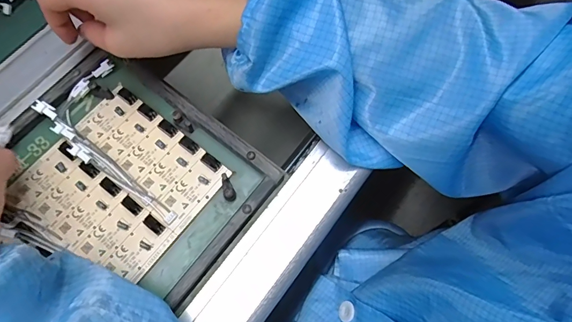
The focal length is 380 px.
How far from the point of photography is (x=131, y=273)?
0.28m

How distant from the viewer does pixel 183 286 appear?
271 mm

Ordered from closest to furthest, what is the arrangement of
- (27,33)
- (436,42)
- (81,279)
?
(81,279)
(436,42)
(27,33)

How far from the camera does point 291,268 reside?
282 mm

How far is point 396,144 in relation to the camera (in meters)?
0.29

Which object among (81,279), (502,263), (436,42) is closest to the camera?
(81,279)

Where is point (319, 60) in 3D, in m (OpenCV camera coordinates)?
(0.022, -0.067, 0.257)

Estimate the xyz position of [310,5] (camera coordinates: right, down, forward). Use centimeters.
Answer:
(1.6, -10.6, 25.8)

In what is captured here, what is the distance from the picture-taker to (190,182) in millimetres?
307

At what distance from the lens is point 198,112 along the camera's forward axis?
317 mm

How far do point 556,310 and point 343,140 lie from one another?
167mm

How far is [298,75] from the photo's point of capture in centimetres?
26.5

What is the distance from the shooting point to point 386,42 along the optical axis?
26.4 centimetres

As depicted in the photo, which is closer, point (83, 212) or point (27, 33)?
point (83, 212)

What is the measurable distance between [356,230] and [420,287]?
7.88 inches

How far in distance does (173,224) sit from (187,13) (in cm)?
15.5

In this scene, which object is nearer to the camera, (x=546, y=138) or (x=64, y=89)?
(x=546, y=138)

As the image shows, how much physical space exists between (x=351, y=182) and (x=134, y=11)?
200 mm

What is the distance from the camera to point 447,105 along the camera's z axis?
0.27m

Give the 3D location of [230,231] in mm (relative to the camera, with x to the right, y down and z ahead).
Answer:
(-42, 53, 289)

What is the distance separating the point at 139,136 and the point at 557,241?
0.32 m

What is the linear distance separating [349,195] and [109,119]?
0.691 ft

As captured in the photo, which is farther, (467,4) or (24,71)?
(24,71)
